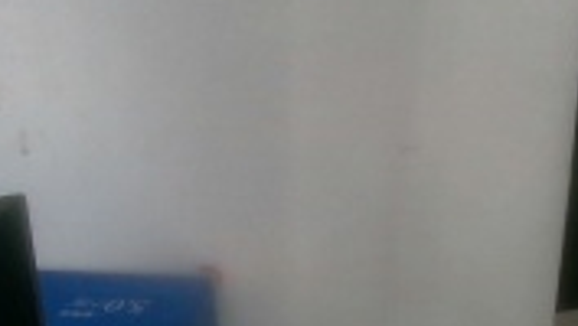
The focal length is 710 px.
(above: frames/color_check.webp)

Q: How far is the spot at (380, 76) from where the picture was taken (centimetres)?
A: Approximately 27.0cm.
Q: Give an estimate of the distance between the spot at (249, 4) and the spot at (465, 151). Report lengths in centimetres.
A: Approximately 9.9cm.
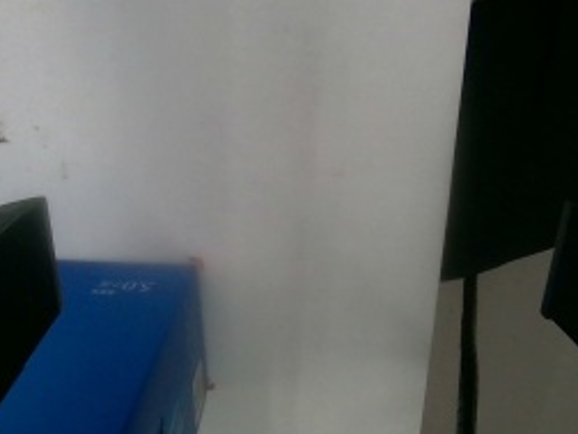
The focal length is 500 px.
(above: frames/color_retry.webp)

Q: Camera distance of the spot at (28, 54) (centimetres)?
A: Approximately 25.8cm.
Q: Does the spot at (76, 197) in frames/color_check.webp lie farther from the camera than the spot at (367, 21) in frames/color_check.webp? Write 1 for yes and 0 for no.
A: 1
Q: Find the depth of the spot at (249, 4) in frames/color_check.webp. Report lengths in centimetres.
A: Approximately 26.8cm.
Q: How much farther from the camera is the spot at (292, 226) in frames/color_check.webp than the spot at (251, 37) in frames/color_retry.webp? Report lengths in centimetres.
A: 4.1cm.
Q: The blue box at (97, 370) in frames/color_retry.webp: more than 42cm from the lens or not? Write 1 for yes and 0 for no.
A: 0
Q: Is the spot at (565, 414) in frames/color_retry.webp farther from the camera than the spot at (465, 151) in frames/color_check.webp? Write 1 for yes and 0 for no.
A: 1
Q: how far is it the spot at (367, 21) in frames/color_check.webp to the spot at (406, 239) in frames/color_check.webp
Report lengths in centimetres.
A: Approximately 9.0cm.
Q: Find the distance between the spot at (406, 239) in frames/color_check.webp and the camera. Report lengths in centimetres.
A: Approximately 28.9cm.
